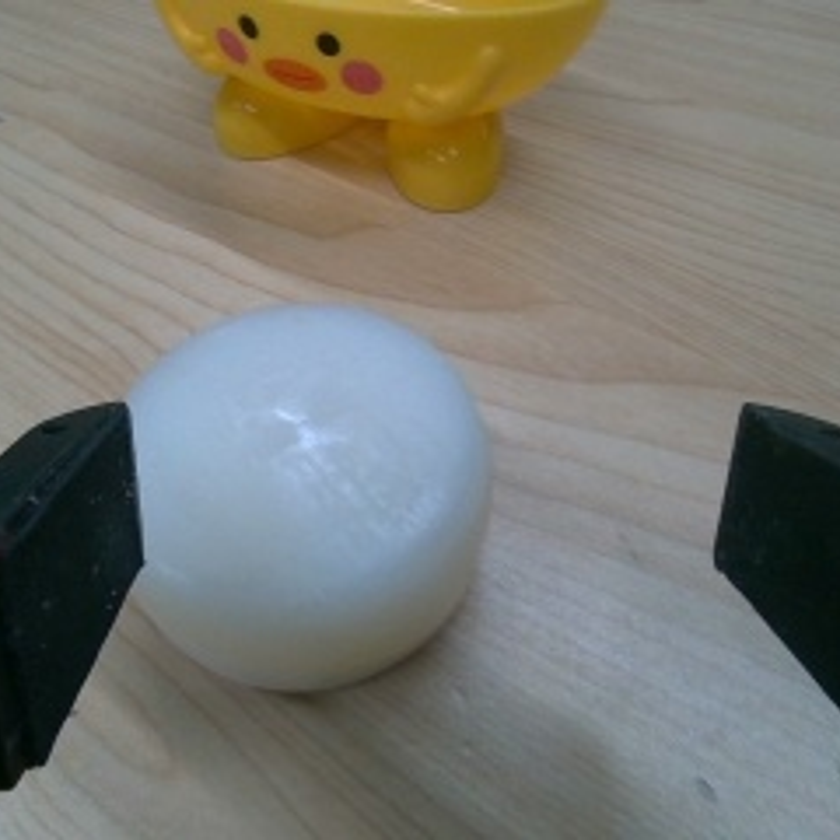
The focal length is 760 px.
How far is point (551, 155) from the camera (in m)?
0.218
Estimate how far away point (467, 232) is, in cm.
20.1
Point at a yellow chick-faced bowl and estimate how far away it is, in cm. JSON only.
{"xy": [379, 68], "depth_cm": 17.0}
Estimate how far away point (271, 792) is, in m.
0.125
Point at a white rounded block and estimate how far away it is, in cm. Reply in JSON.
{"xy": [313, 488], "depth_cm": 11.8}
